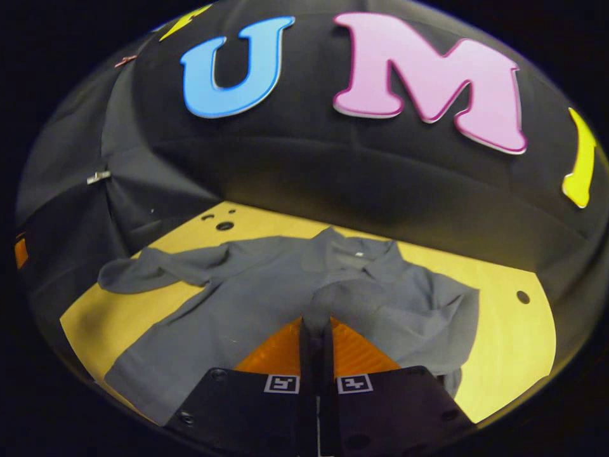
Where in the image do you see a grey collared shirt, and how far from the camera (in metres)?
(260, 298), 0.317 metres

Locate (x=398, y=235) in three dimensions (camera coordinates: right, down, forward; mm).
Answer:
(224, 17, 452)

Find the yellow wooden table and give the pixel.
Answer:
(513, 343)

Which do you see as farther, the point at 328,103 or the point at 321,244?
the point at 321,244

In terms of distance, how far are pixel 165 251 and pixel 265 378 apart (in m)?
0.522

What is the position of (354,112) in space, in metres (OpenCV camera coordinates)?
(0.084, -0.226, 0.290)

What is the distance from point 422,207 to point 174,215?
2.654 ft

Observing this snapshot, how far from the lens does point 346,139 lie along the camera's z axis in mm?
338

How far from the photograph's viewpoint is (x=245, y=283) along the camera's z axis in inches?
13.71

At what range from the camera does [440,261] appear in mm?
384

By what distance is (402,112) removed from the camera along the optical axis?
25.5 centimetres

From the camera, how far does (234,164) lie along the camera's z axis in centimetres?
49.2

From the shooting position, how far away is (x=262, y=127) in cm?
37.7

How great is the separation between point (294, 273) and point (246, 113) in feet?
1.282

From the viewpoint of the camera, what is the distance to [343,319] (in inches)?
6.01

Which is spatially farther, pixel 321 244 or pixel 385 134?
pixel 321 244

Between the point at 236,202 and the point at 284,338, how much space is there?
0.613 m

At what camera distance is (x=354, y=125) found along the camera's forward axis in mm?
311

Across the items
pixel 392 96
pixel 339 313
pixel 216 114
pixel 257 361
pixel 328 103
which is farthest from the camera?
pixel 216 114
